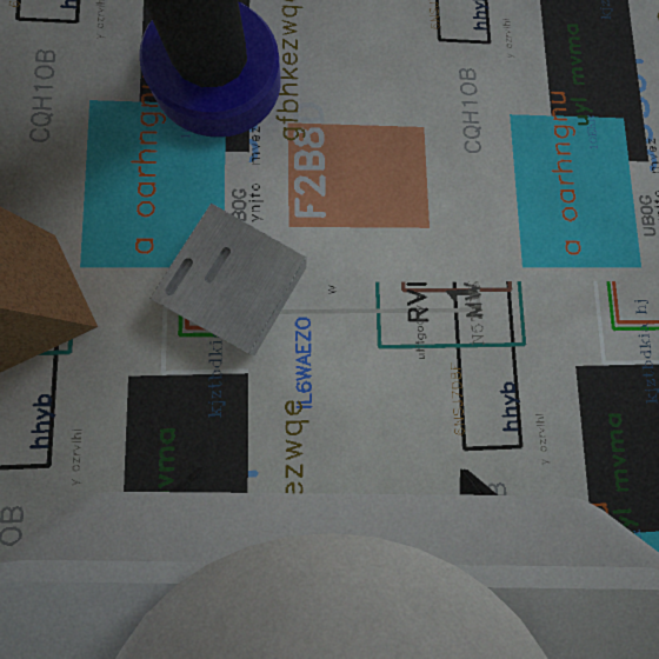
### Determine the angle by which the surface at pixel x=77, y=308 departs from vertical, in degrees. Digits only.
0

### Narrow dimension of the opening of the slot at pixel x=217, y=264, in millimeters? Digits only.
5

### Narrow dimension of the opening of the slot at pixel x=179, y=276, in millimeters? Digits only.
6

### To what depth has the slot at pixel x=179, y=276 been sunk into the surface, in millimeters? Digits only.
6

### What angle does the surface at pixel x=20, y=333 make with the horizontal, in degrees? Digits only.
90

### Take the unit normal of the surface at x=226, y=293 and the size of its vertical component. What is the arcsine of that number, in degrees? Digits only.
90

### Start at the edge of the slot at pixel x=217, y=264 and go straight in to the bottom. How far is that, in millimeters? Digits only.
5

